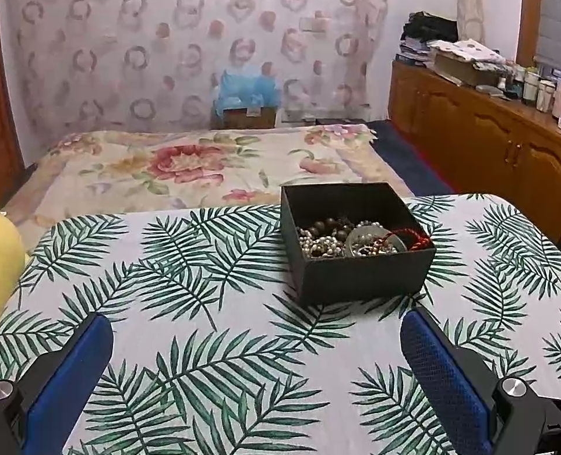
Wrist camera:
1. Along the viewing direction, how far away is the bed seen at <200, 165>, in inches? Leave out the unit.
47
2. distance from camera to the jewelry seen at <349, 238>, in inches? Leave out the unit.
14
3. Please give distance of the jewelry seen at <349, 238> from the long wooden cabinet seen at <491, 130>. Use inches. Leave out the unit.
58
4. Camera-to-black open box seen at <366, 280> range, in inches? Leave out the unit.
12
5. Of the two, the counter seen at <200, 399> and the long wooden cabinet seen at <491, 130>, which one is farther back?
long wooden cabinet
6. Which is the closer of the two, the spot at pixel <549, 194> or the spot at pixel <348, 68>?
spot at pixel <549, 194>
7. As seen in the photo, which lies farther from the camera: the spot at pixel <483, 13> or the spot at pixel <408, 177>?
spot at pixel <483, 13>
